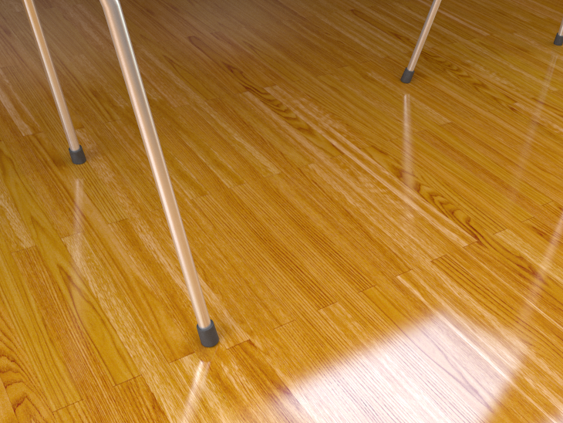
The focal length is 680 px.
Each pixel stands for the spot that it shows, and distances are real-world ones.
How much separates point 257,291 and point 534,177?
452 millimetres

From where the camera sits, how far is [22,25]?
124 centimetres

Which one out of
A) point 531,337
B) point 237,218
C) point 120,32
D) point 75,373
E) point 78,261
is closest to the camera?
point 120,32

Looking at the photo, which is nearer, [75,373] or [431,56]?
[75,373]

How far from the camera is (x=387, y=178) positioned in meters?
0.91

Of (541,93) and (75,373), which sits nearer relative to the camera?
(75,373)

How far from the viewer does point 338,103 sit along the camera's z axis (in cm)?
108

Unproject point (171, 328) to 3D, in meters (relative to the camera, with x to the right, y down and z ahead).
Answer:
(-0.11, 0.11, 0.68)

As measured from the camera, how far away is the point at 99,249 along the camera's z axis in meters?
0.76

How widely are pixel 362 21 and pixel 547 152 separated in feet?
1.74

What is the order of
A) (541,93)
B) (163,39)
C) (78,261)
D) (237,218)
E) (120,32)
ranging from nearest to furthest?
(120,32)
(78,261)
(237,218)
(541,93)
(163,39)

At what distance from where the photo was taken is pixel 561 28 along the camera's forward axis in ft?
4.33

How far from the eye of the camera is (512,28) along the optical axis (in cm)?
140

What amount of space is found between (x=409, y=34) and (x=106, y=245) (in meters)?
0.82

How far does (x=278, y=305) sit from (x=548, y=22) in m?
1.06

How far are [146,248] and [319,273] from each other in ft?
0.64

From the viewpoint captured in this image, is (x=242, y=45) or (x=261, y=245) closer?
(x=261, y=245)

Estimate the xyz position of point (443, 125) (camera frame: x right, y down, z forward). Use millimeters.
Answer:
(251, -133, 1043)

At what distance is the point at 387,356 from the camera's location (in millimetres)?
661

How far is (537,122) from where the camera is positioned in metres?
1.07

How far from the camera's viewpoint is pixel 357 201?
87 centimetres

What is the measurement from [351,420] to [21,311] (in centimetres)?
34

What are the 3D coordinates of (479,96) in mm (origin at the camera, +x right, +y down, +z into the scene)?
(333, -194, 1133)
